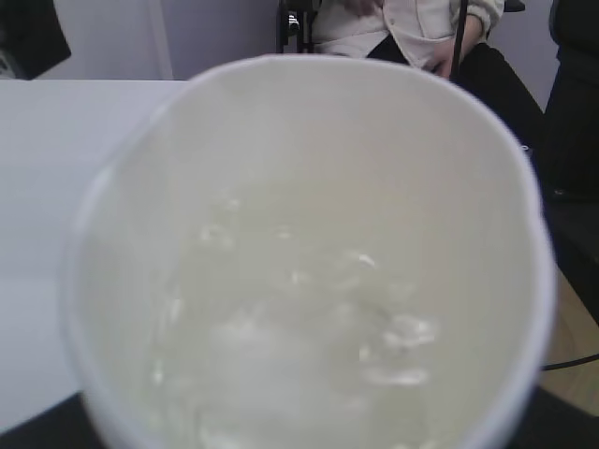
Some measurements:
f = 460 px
> How far is the surface at column 94, row 25 from where the picture was taken?
104.1 cm.
> How far is the seated person seen at column 402, row 28 from where the picture was taken?
111.5 cm.
> How far is the surface at column 492, row 93 from where the picture was taken?
124.8 cm.
